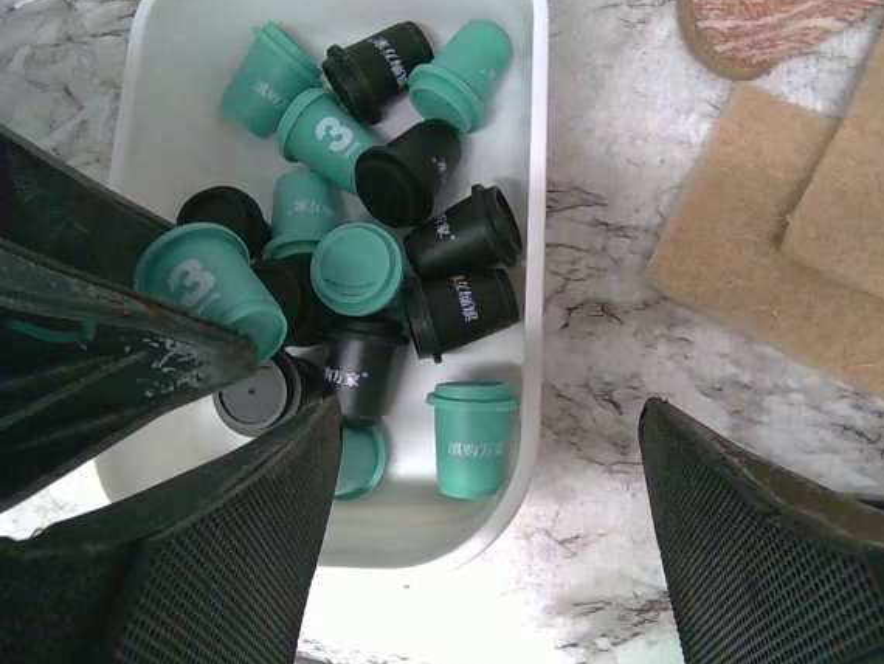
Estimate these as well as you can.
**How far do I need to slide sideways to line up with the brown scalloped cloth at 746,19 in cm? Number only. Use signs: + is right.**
11.3

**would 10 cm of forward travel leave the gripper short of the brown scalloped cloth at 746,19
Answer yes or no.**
Yes.

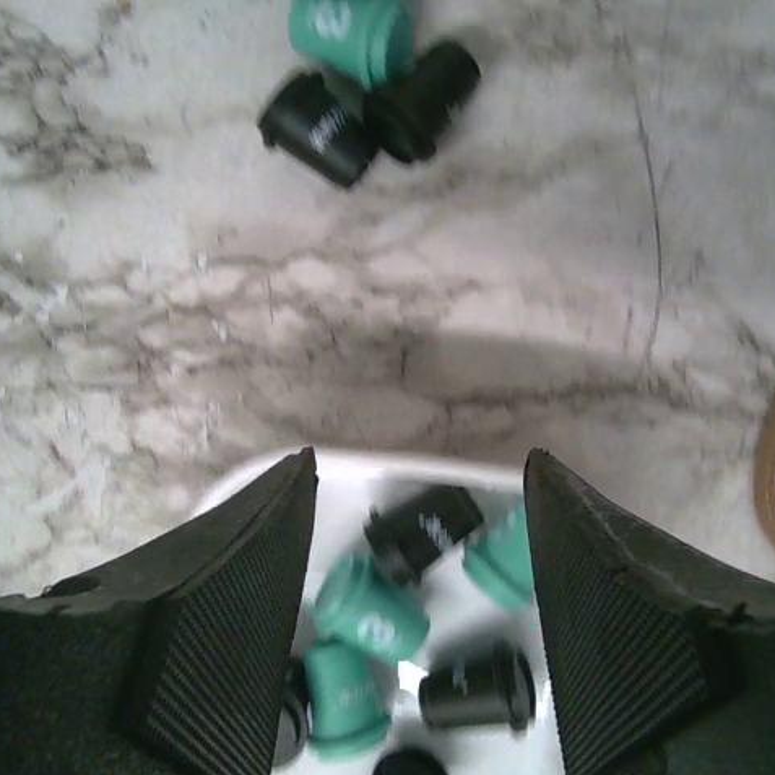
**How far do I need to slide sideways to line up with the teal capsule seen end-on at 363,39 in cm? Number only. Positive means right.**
-1.9

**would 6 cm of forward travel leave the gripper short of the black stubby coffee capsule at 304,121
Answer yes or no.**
Yes.

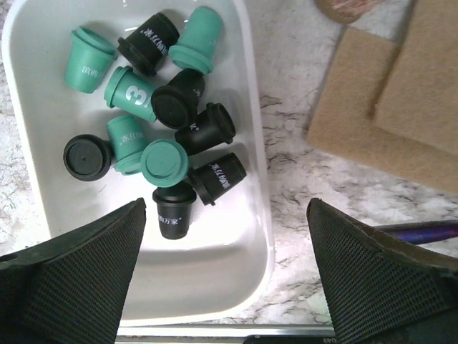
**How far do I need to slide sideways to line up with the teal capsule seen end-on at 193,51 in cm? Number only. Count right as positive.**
-2.2

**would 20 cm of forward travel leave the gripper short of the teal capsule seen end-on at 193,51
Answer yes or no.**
No.

